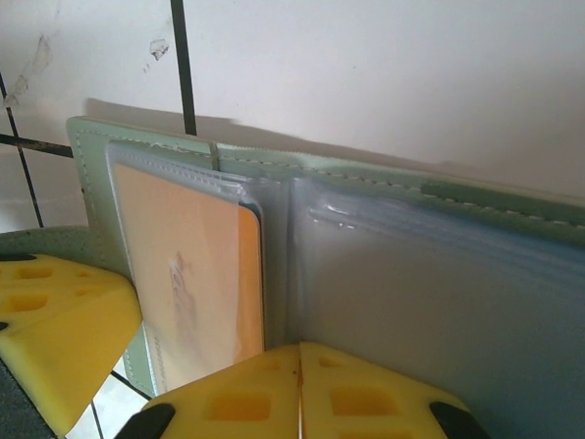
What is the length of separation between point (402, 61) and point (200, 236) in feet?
0.195

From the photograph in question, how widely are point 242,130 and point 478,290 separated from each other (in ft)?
0.182

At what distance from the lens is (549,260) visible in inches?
2.15

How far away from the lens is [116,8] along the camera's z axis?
3.71 inches

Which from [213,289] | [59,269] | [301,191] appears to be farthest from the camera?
[59,269]

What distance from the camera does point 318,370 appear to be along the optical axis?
7.4 centimetres

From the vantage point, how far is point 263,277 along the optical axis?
0.284ft

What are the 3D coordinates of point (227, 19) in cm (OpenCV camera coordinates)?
(-1.3, -4.0, 7.7)

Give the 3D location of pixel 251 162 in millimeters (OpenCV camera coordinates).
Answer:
(-9, -12, 81)

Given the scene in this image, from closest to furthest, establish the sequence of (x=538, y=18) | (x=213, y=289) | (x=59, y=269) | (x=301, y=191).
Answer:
(x=538, y=18)
(x=301, y=191)
(x=213, y=289)
(x=59, y=269)

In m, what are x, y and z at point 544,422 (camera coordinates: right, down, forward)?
(0.041, 0.033, 0.062)

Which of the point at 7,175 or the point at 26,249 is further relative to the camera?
the point at 7,175

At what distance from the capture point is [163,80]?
0.306ft

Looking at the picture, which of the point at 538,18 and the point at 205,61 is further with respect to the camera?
the point at 205,61

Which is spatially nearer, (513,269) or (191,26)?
(513,269)

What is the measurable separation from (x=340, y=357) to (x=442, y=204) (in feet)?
0.127

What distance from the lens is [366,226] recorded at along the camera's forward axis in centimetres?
7.0

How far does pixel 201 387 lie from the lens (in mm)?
69

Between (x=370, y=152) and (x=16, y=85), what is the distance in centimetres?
13.5

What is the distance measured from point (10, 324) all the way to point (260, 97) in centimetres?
8.1

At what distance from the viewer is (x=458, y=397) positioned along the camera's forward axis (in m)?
0.070

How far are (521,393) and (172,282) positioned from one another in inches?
3.34

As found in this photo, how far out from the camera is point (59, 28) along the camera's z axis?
0.362 feet
